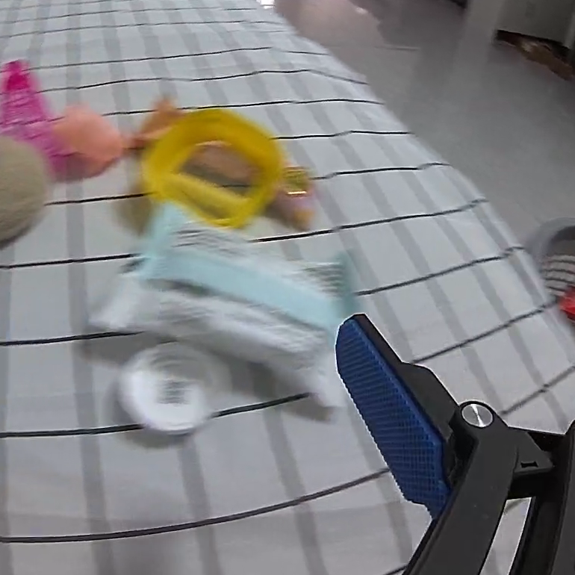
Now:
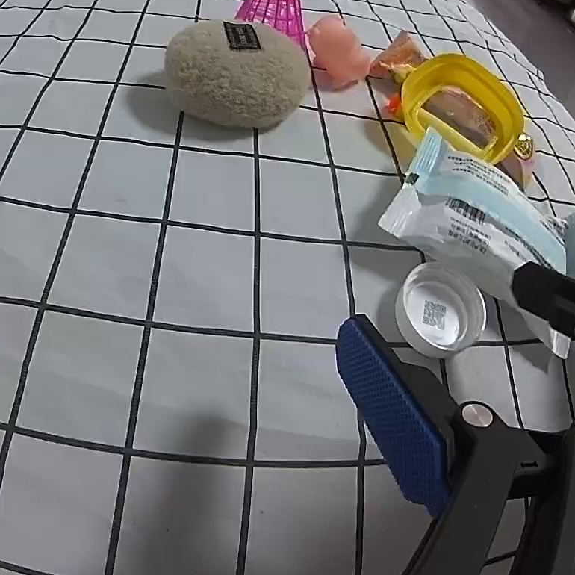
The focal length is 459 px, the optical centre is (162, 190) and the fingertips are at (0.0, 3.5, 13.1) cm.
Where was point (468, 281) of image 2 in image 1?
[209, 353]
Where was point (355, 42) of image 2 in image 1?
[101, 124]
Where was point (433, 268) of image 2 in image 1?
[169, 348]
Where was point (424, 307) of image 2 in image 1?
[159, 387]
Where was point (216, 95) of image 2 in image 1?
out of view
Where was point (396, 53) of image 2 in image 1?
[156, 118]
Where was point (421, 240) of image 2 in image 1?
[142, 327]
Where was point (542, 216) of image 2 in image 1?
[295, 266]
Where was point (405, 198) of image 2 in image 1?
[128, 287]
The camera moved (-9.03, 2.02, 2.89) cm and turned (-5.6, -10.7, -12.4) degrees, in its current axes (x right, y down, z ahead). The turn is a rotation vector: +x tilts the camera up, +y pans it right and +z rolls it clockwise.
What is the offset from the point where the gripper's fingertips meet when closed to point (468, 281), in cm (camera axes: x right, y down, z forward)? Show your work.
In image 1: (209, 353)
Lens distortion: too large to triangulate
Depth by eye ≈ 16.3 cm
Right of the camera ≈ 13.2 cm
Down from the camera ≈ 3.9 cm
Offset = (right, down, depth) − fingertips = (13.2, 3.9, 16.3) − (0.0, 3.5, 13.1) = (13.2, 0.4, 3.2) cm
Would closing now pinch that exact spot? no
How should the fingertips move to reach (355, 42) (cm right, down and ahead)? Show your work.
In image 1: (101, 124)
Lens distortion: too large to triangulate
Depth by eye ≈ 25.1 cm
Right of the camera ≈ 11.7 cm
Down from the camera ≈ -9.0 cm
Offset = (right, down, depth) − fingertips = (11.7, -9.0, 25.1) − (0.0, 3.5, 13.1) = (11.7, -12.5, 12.0) cm
Would closing now pinch that exact spot? no
